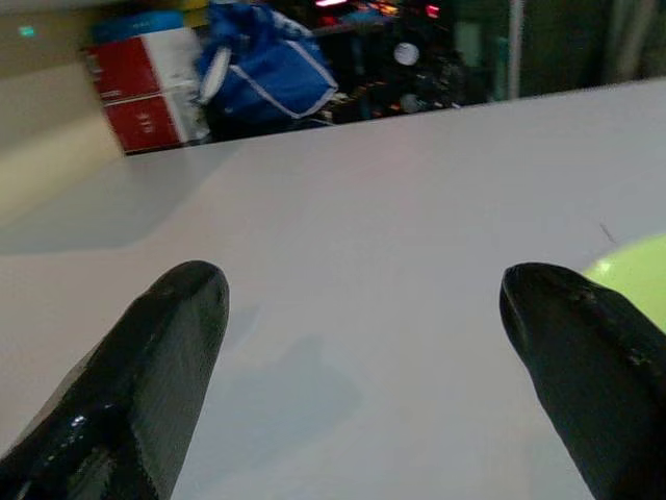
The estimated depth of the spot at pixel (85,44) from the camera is 879 millimeters.
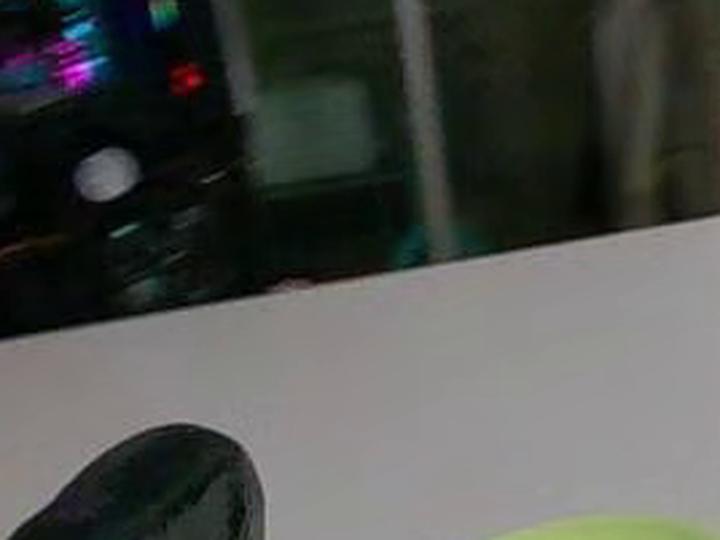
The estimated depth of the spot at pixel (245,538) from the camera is 99 millimeters.
